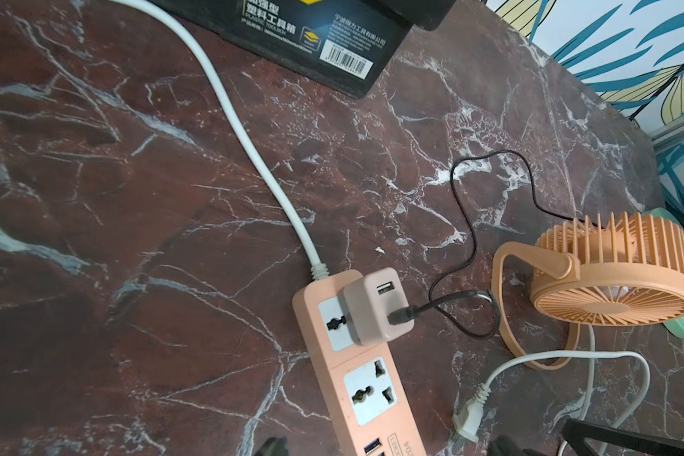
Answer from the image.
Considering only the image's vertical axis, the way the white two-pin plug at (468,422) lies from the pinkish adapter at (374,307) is down.
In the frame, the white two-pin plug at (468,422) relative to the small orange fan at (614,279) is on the left.
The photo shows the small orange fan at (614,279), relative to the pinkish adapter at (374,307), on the right.
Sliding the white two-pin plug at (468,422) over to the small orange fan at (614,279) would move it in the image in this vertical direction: up.
